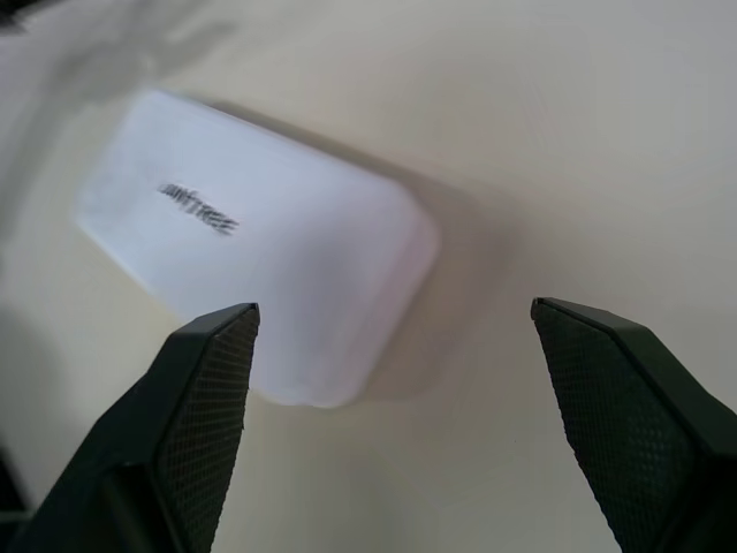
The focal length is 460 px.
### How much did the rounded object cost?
I can't tell its price from a photo.

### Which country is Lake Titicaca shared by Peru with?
Bolivia

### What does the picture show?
A white, rounded rectangular object with dark lettering lies on a pale surface, with two black gripper fingers in front.

### The spot at pixel (86, 203) — depth (inches)?
8.6in

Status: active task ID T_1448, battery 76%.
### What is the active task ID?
The active task ID is T_1448.

### Figure out whether the spot at pixel (513, 241) or the spot at pixel (159, 237) is nearer the camera.
the spot at pixel (513, 241)

### Distance of the spot at pixel (212, 528) from the lens (inches)?
2.8in

### Tell which is farther away: the spot at pixel (234, 372) or the box seen at (255, 242).
the box seen at (255, 242)

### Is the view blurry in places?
Yes, parts of the view are blurry.

